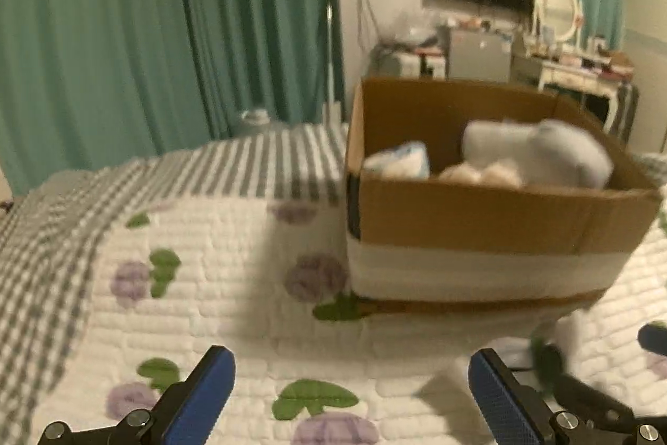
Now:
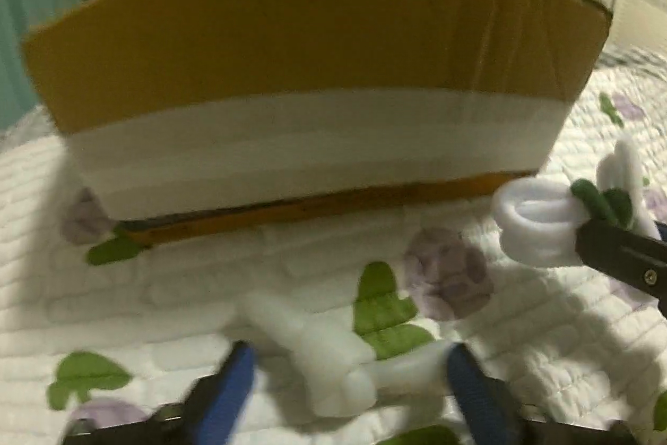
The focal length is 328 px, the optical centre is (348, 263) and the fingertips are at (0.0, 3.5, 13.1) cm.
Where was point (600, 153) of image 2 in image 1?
[653, 266]
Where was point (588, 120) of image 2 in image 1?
[647, 235]
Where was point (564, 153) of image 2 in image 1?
[628, 269]
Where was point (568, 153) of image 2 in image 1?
[630, 268]
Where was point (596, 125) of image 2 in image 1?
[654, 241]
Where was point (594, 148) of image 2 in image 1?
[648, 261]
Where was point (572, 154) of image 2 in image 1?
[633, 269]
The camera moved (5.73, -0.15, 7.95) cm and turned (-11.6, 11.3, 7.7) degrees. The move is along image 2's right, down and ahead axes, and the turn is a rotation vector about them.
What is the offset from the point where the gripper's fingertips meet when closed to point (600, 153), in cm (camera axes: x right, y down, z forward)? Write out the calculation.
Same point in image 1: (653, 266)
Lens distortion: too large to triangulate
Estimated depth ≈ 17.2 cm
Right of the camera ≈ 18.0 cm
Down from the camera ≈ -7.8 cm
From the fingertips = (right, down, depth) − fingertips = (18.0, -7.8, 17.2) − (0.0, 3.5, 13.1) = (18.0, -11.3, 4.1) cm
Would closing now pinch that exact spot? no
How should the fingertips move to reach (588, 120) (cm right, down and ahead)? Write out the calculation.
Same point in image 1: (647, 235)
Lens distortion: too large to triangulate
Estimated depth ≈ 19.3 cm
Right of the camera ≈ 19.4 cm
Down from the camera ≈ -11.5 cm
From the fingertips = (right, down, depth) − fingertips = (19.4, -11.5, 19.3) − (0.0, 3.5, 13.1) = (19.4, -15.0, 6.2) cm
Would closing now pinch that exact spot? no
